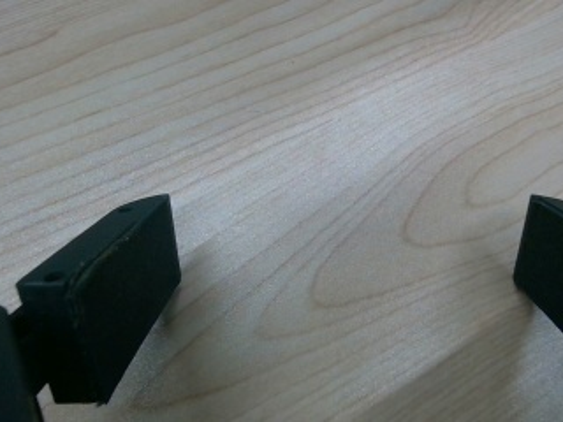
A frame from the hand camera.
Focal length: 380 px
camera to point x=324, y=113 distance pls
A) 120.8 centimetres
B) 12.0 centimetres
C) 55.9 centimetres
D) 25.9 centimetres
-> B) 12.0 centimetres
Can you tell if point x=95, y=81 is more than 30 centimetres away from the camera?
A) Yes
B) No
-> B) No
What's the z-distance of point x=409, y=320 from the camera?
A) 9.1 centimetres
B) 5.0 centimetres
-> A) 9.1 centimetres
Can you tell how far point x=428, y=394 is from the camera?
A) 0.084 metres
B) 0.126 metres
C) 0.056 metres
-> A) 0.084 metres
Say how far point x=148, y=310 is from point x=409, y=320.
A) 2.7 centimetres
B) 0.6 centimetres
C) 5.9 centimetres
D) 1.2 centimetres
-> C) 5.9 centimetres
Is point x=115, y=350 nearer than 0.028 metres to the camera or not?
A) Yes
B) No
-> B) No
